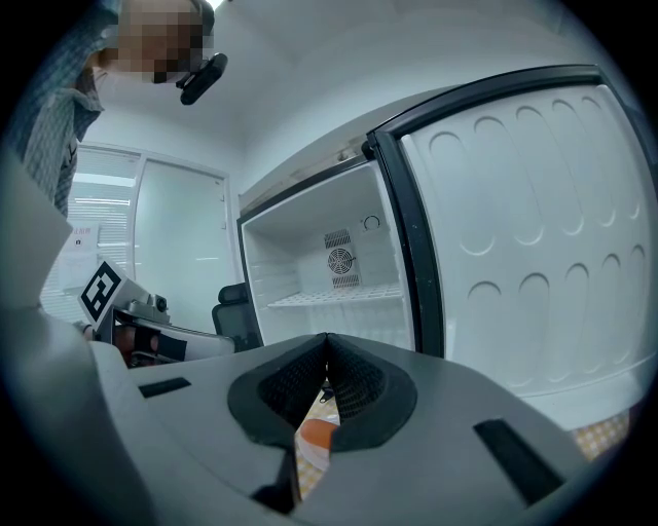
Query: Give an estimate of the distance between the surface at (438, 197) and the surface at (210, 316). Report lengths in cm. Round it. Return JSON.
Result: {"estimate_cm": 173}
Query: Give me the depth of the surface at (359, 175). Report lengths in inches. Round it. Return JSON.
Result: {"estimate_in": 10}
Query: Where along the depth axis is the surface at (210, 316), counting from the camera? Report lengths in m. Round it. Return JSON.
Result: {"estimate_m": 1.19}
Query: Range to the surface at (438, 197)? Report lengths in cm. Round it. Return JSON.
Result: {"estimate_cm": 14}
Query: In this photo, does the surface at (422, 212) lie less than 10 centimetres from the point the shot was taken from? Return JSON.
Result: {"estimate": false}
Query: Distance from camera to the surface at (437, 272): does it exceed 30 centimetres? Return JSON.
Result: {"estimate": false}
